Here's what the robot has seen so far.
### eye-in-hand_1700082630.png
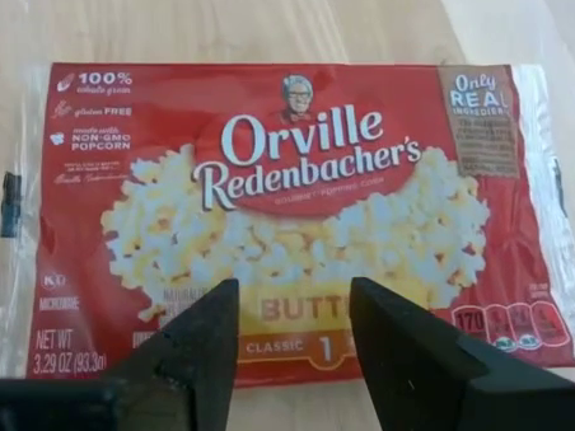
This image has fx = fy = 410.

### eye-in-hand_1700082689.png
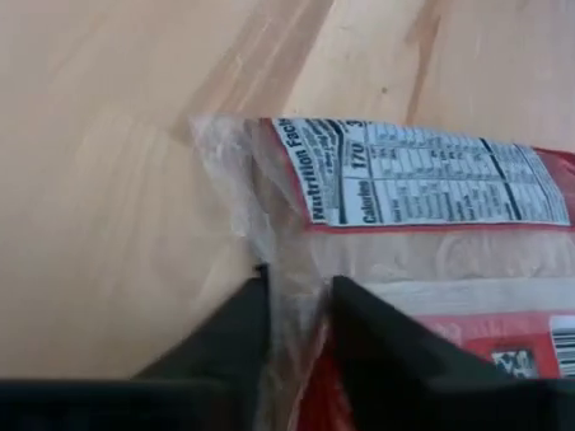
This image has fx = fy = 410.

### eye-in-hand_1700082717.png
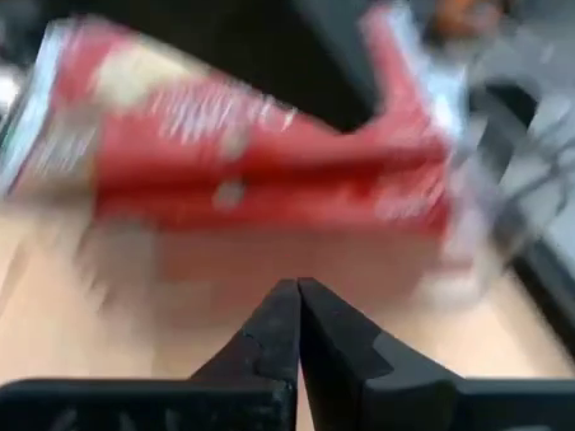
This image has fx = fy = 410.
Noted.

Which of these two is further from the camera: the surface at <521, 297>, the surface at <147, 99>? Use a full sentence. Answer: Comparing how far the surface at <521, 297> and the surface at <147, 99> are from the camera, the farther is the surface at <521, 297>.
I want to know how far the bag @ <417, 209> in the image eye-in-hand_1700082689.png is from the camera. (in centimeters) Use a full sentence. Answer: The bag @ <417, 209> in the image eye-in-hand_1700082689.png sits 12.4cm from the camera.
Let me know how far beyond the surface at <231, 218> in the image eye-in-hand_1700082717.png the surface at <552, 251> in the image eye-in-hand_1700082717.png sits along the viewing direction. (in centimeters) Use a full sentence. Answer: Taking the surface at <231, 218> in the image eye-in-hand_1700082717.png as the reference, the surface at <552, 251> in the image eye-in-hand_1700082717.png is farther away by 8.5cm.
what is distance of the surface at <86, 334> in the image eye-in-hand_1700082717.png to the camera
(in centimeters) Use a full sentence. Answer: Judging by eye, the surface at <86, 334> in the image eye-in-hand_1700082717.png is 20.9cm from the camera.
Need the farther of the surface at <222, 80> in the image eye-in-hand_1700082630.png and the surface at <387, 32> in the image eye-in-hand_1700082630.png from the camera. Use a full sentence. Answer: Of the surface at <222, 80> in the image eye-in-hand_1700082630.png and the surface at <387, 32> in the image eye-in-hand_1700082630.png, the one with the larger depth is the surface at <387, 32> in the image eye-in-hand_1700082630.png.
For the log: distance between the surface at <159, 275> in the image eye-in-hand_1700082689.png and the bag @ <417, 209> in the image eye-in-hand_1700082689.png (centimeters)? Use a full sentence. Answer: Between the surface at <159, 275> in the image eye-in-hand_1700082689.png and the bag @ <417, 209> in the image eye-in-hand_1700082689.png, the distance is 7.6cm.
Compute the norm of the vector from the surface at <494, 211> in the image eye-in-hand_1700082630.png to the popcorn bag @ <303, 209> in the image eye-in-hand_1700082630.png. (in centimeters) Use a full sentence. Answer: A straight line from the surface at <494, 211> in the image eye-in-hand_1700082630.png to the popcorn bag @ <303, 209> in the image eye-in-hand_1700082630.png would be 6.1cm long.
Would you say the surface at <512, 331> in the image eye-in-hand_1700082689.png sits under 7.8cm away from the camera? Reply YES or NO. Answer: NO
